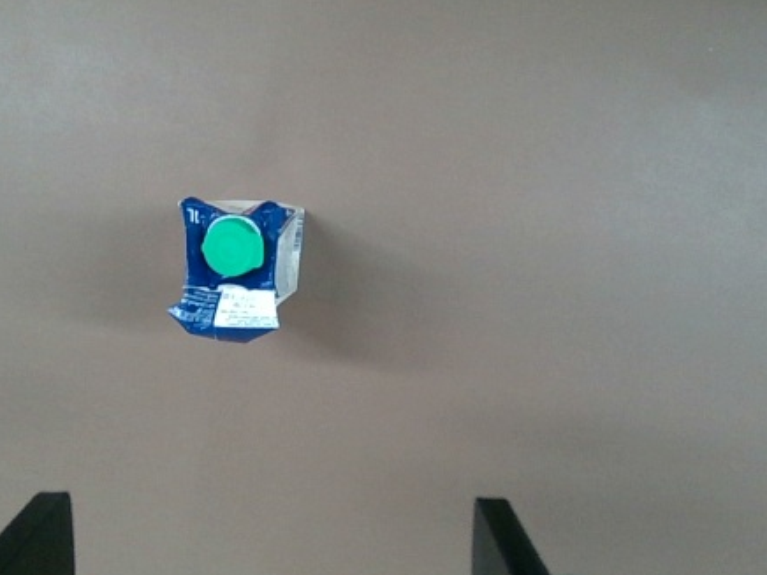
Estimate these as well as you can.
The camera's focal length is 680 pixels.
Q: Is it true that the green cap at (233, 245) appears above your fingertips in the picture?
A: yes
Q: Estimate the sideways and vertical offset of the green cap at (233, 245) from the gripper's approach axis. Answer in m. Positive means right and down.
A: -0.038, -0.046
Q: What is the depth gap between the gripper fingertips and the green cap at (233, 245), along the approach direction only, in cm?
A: 22.0
